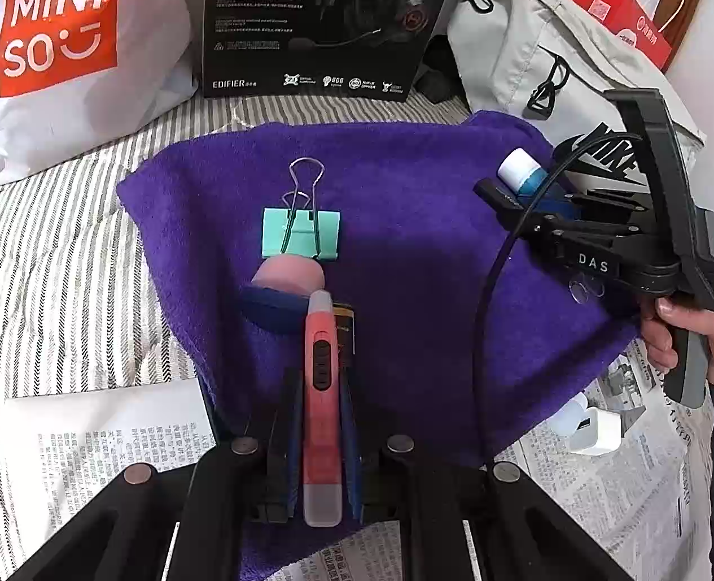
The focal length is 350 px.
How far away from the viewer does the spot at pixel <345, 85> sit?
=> 294 millimetres
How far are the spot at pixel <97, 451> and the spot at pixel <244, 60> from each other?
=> 300 millimetres
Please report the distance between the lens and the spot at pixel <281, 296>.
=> 152 millimetres
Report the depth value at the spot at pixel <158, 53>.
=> 176 millimetres
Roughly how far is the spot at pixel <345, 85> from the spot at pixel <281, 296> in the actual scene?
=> 249 millimetres
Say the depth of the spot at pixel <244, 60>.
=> 238 millimetres
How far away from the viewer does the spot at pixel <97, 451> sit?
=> 110 millimetres
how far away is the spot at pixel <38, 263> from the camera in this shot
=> 145 millimetres
